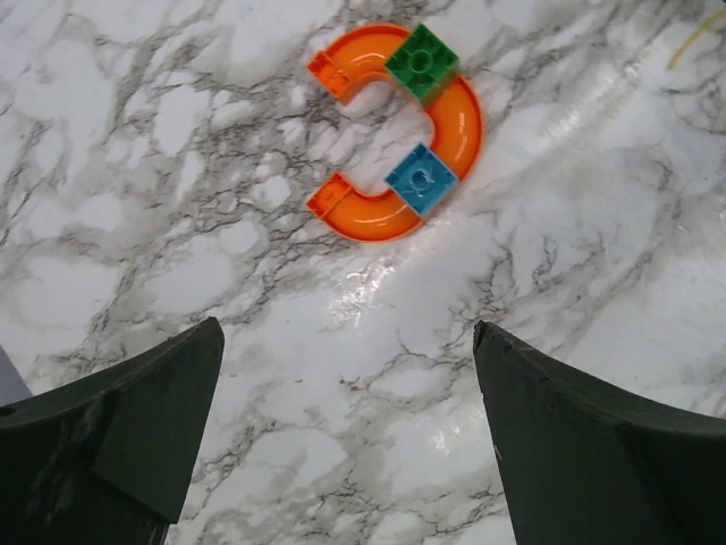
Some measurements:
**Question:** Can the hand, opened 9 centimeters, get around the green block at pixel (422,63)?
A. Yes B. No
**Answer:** A.

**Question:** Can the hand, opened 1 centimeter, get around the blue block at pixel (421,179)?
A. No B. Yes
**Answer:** A.

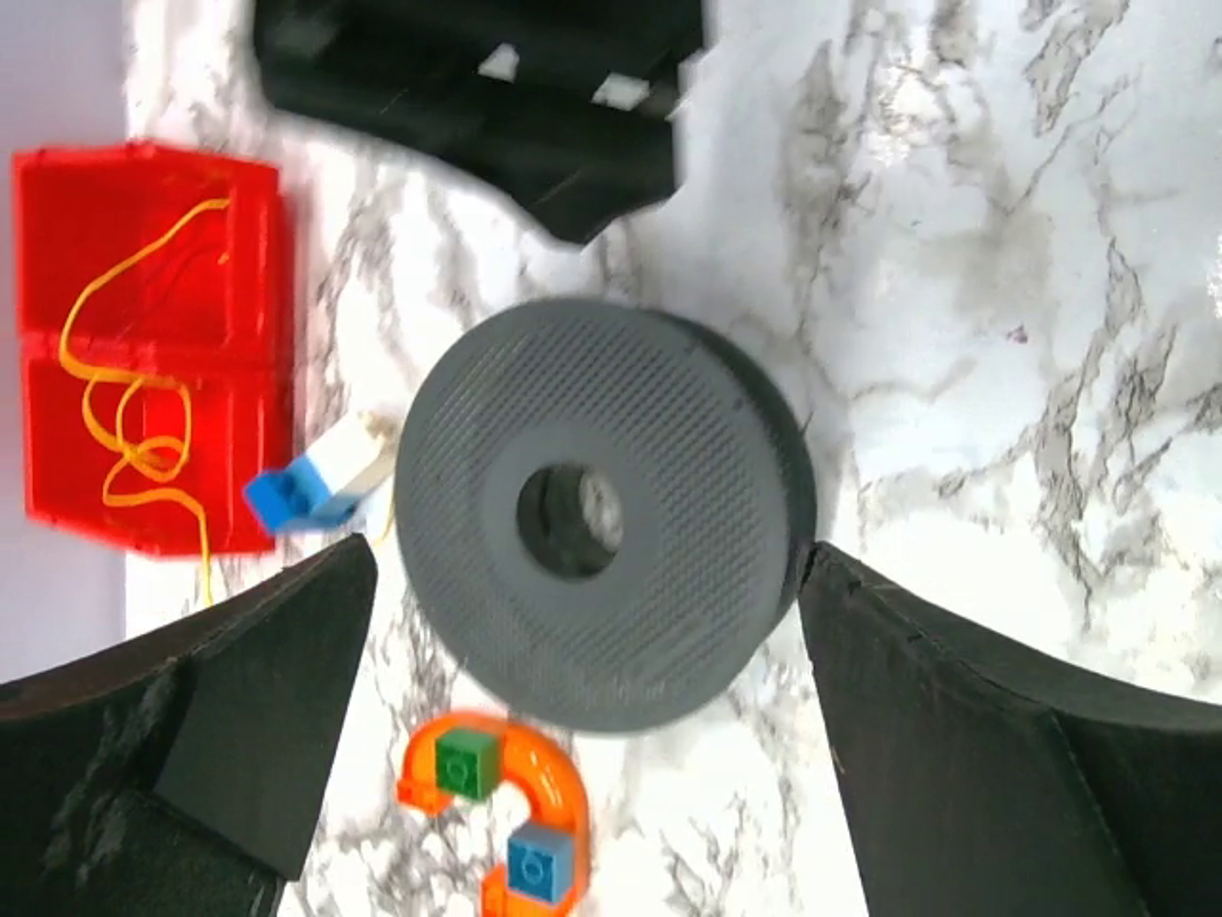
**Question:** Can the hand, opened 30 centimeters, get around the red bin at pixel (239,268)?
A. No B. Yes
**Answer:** B.

